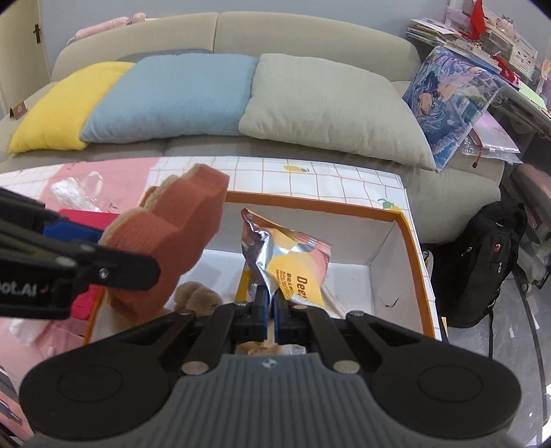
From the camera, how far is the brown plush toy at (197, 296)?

24.2 cm

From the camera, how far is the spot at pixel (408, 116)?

52.4 cm

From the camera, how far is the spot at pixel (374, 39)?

86.8 cm

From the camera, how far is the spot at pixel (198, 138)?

54.7 cm

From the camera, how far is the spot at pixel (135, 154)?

53.5 cm

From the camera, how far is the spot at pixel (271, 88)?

50.8 cm

